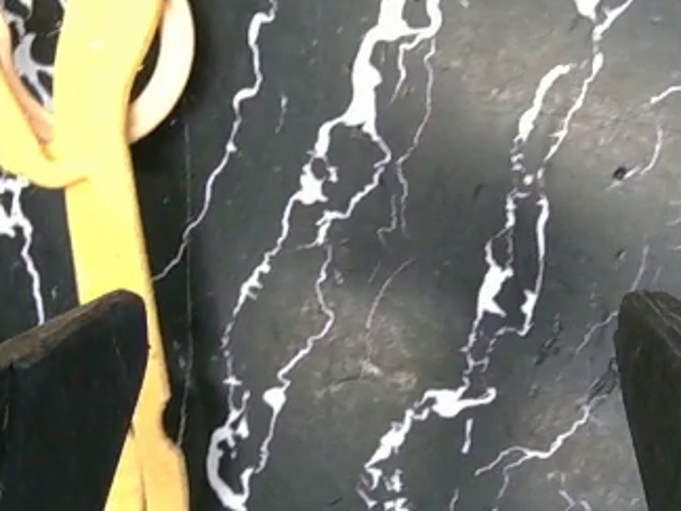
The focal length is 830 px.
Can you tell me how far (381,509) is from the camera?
0.275 meters

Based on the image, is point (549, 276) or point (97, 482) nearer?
point (97, 482)

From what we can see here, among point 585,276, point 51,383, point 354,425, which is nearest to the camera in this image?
point 51,383

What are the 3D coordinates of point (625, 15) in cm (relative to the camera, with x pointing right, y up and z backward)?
(8.6, 7.3, -24.0)

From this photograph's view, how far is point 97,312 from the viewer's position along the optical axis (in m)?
0.133

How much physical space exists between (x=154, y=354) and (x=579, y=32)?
0.160m

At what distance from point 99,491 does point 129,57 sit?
14.4 centimetres

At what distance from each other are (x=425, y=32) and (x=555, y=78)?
0.043 metres

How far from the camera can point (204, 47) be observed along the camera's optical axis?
0.266 m

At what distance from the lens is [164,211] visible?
27.6cm

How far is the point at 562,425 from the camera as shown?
0.260 meters

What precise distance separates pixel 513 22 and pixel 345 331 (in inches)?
4.36

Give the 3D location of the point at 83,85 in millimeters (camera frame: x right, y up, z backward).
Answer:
(-74, 49, -244)

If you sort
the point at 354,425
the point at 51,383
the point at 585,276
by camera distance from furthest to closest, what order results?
the point at 354,425
the point at 585,276
the point at 51,383

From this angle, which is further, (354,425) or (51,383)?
(354,425)

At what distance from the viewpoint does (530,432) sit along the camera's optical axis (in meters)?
0.262

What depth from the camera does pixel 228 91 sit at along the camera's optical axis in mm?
267

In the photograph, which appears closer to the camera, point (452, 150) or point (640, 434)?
point (640, 434)

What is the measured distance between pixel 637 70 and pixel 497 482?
0.137 metres

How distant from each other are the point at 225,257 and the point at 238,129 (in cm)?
4.2

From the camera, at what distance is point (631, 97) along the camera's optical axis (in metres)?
0.242

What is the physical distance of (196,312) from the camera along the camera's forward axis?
10.96 inches

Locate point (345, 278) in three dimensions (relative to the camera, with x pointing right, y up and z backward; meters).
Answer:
(0.002, -0.007, -0.267)
